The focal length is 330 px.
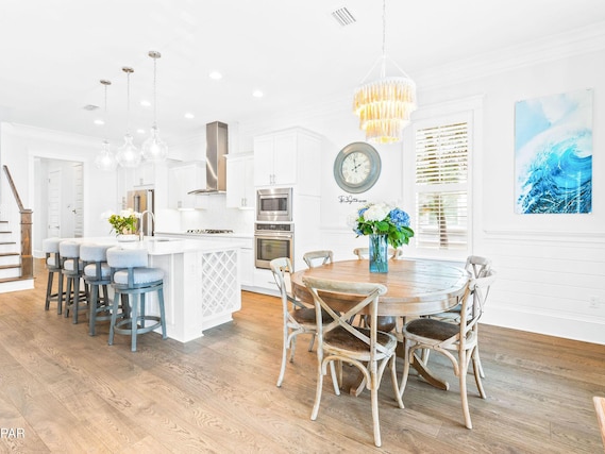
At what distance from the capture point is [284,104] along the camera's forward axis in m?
5.23

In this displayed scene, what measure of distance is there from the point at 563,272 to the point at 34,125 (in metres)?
8.87

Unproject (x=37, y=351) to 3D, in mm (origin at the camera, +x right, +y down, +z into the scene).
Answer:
(-2357, 1105, 2846)

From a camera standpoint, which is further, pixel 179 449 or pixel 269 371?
pixel 269 371

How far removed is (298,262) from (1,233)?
212 inches

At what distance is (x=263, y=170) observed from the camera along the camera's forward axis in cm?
511

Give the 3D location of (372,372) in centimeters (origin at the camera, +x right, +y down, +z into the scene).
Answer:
(39, 81, 186)

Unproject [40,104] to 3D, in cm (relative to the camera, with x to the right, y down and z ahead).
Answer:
(-424, -198, 519)

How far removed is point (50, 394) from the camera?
2.17m

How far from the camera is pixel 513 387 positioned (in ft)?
7.91

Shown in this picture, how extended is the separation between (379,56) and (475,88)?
120 centimetres

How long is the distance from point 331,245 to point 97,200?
6086 mm

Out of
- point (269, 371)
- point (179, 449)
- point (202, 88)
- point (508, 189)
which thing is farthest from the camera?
point (202, 88)

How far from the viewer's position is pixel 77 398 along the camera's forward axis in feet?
7.01

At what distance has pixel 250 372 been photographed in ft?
8.43

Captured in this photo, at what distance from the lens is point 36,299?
4602mm

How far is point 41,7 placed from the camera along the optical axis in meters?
2.74

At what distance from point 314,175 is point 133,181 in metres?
4.96

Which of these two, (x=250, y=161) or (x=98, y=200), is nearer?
(x=250, y=161)

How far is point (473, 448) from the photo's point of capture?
1.78 m

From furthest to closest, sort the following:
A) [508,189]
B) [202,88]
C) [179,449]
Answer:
[202,88] > [508,189] > [179,449]

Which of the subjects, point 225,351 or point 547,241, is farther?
point 547,241

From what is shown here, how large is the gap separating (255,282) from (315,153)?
2.19 m
